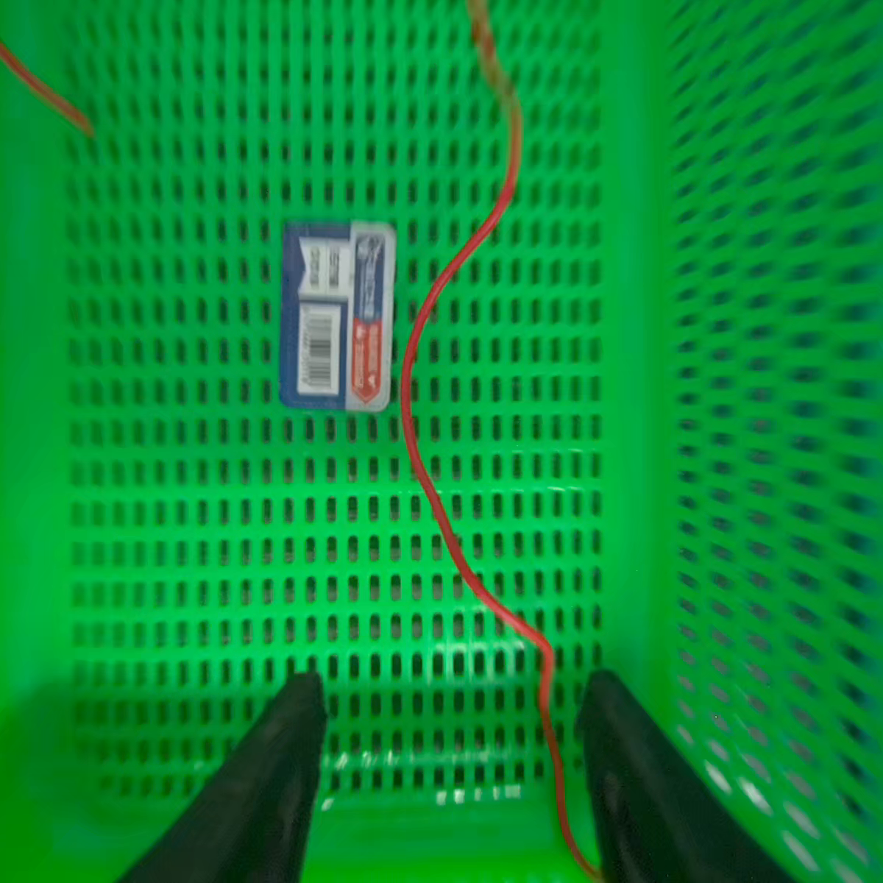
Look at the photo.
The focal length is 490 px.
With 12 o'clock as straight ahead, which is closer to the direction of the green basket at (775, 402) for a viewer at the camera looking where it looks: 9 o'clock or 3 o'clock? Answer: 3 o'clock
I want a half-size crop that includes the part of the green basket at (775, 402). Which half do I discard, left or right? Answer: left
